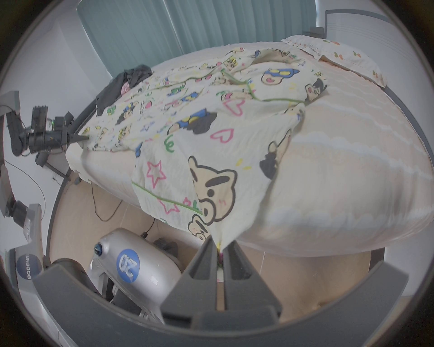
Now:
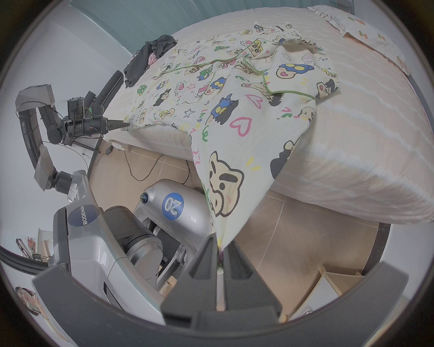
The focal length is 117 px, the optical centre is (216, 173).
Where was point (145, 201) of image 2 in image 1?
[99, 254]
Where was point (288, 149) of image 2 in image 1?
moved
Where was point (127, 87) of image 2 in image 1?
[97, 115]
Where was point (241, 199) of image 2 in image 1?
moved
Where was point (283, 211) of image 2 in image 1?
[265, 259]
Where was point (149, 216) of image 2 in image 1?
[105, 271]
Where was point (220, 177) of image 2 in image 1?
moved
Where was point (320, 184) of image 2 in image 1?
[312, 251]
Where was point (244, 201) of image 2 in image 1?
moved
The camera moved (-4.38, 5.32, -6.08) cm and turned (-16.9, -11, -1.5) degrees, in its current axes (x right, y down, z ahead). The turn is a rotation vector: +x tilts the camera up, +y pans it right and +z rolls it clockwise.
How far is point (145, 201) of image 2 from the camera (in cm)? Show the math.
Same point in image 1: (99, 254)
Lens distortion: too large to triangulate
Depth by eye ≈ 43.1 cm
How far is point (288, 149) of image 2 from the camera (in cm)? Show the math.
Same point in image 1: it moved, so can't triangulate
Depth by eye ≈ 7.6 cm
